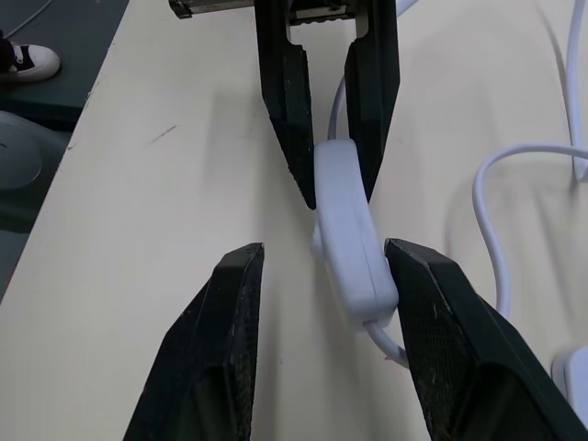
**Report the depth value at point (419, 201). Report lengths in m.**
about 0.186 metres

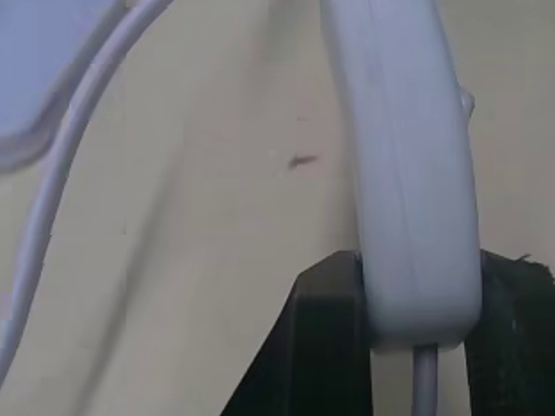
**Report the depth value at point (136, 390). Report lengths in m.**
about 0.159 metres

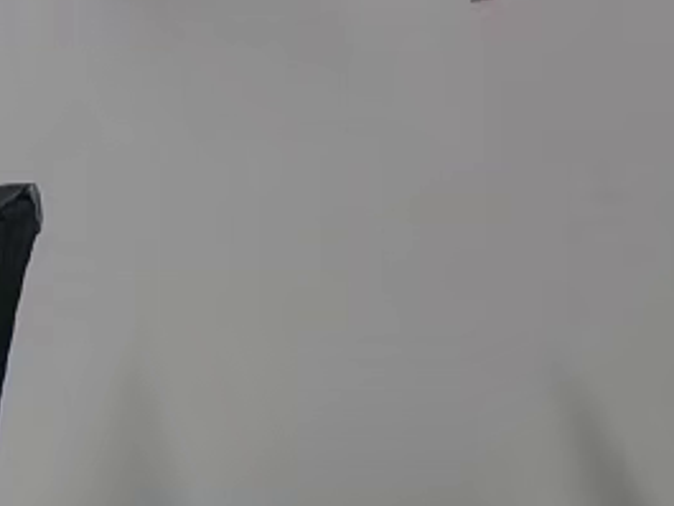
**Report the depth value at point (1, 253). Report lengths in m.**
about 0.092 metres

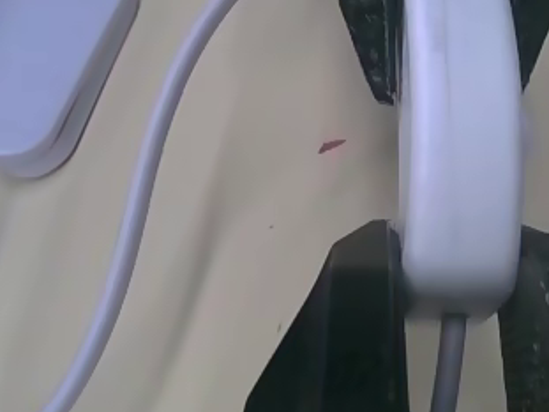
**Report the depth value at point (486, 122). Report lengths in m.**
about 0.076 metres

